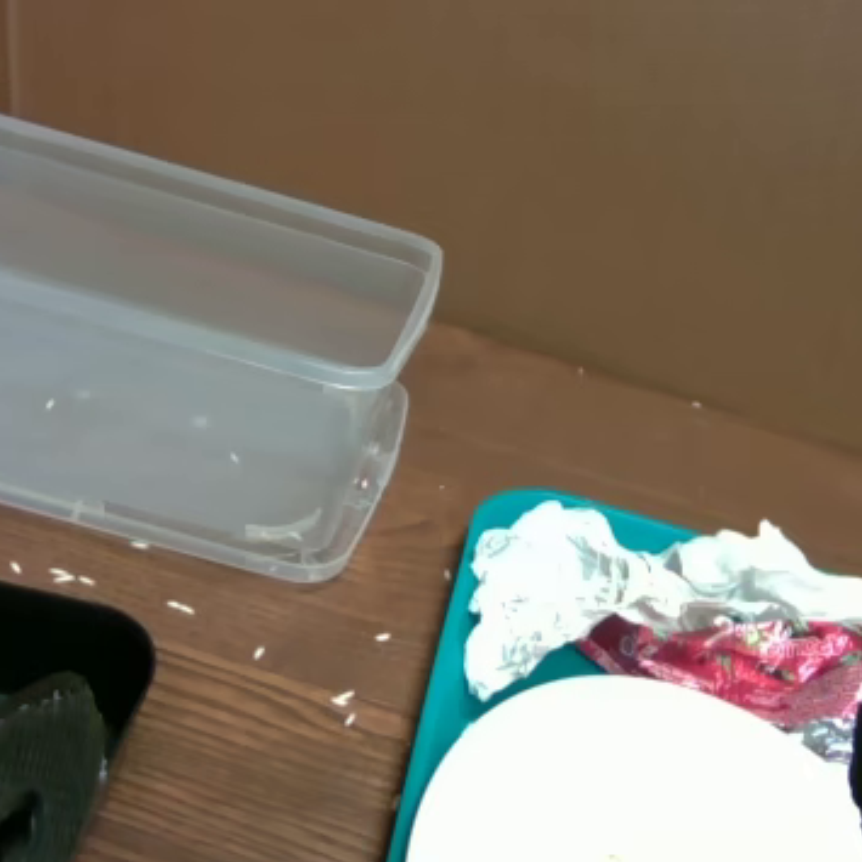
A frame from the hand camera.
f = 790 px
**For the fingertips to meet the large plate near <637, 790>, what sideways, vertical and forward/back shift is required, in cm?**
5.7 centimetres to the right, 16.6 centimetres down and 12.9 centimetres forward to get there.

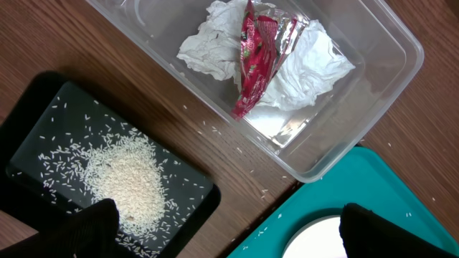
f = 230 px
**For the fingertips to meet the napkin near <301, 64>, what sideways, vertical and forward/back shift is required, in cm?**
9.2 centimetres to the right, 1.5 centimetres up and 23.7 centimetres forward to get there.

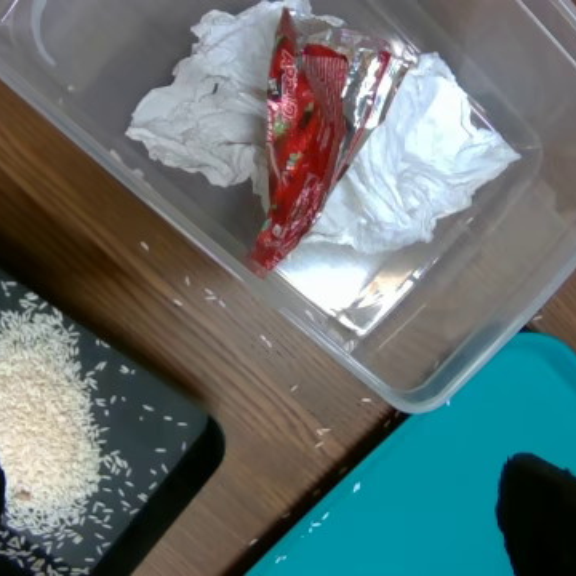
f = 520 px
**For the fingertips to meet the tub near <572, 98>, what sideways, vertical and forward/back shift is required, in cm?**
16.5 centimetres to the right, 4.4 centimetres up and 21.2 centimetres forward to get there.

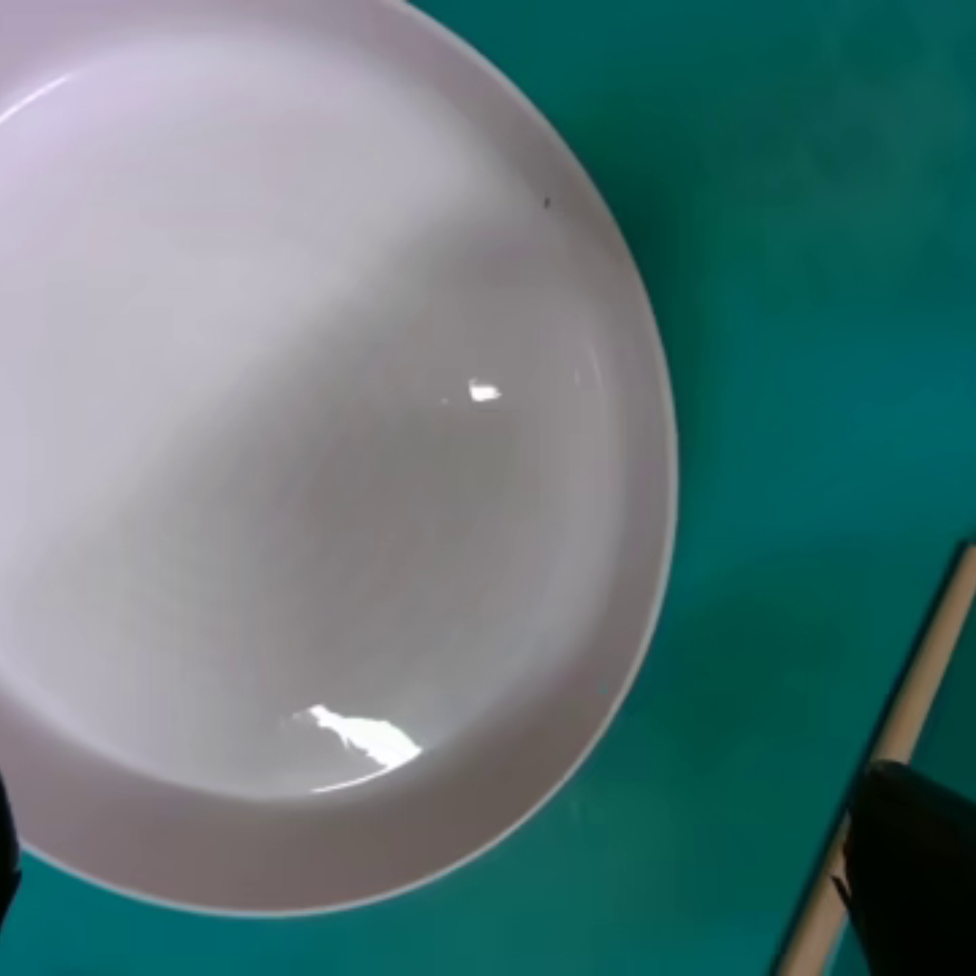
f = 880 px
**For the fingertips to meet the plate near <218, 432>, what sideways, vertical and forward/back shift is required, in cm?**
4.5 centimetres to the left, 0.4 centimetres up and 10.2 centimetres forward to get there.

